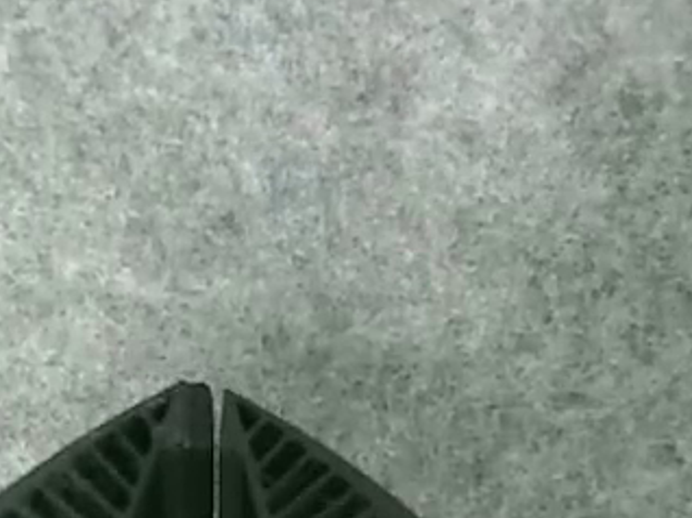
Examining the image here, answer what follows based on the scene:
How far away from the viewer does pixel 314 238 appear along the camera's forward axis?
0.139 metres

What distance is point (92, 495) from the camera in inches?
4.05

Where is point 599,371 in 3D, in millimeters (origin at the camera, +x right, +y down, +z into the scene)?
(35, 16, 140)

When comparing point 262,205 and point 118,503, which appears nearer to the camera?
point 118,503

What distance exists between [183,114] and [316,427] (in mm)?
48

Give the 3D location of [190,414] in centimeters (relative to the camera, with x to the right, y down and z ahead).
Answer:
(-1.9, 1.9, 12.1)

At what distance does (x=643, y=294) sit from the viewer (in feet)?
0.465

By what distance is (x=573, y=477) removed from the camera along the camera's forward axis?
0.455 feet

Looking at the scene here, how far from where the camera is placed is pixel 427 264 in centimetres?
14.0

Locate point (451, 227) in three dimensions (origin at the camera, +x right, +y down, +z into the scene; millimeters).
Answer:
(15, -5, 141)

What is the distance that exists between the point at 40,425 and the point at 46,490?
3.4 centimetres

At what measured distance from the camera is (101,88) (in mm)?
139

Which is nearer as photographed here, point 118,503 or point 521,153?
point 118,503

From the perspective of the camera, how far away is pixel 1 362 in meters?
0.135

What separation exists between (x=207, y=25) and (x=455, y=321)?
2.19 inches

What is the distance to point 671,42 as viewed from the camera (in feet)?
0.478

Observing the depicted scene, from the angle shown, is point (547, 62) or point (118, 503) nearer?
point (118, 503)

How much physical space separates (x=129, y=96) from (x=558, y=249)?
6.5 cm

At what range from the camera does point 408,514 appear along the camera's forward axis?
0.104m

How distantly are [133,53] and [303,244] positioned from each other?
1.46 inches
